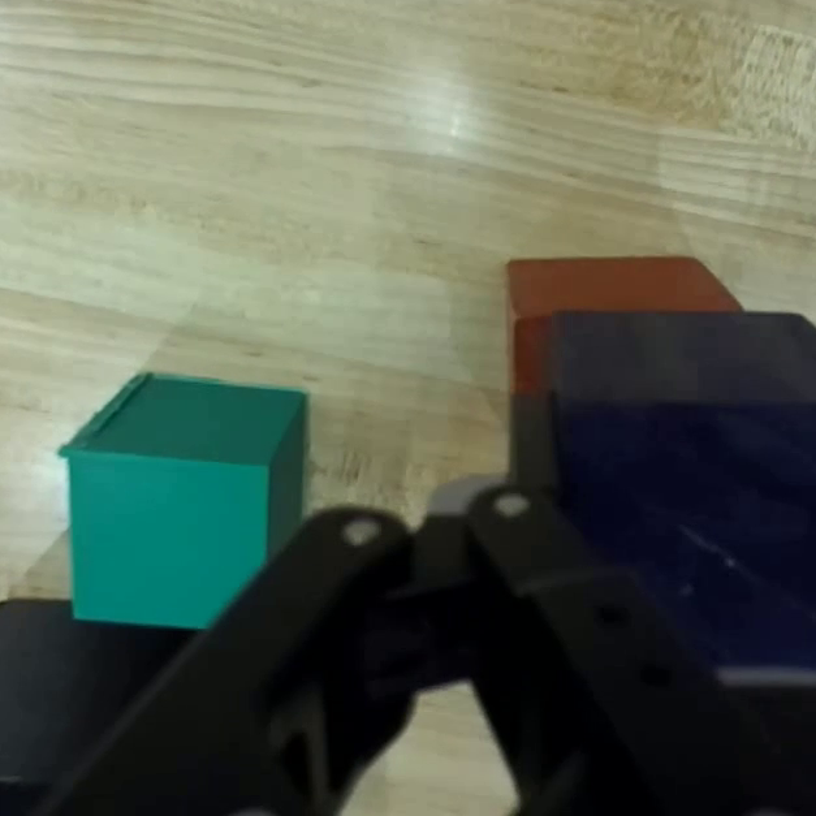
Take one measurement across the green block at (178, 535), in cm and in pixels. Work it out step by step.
True size ~ 6.3 cm
Endpoints: (173, 628), (188, 377)
Size in pixels = sqrt((188 - 173)**2 + (628 - 377)**2) = 251 px
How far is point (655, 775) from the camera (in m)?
0.073
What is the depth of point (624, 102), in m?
0.232
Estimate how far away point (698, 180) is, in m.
0.239
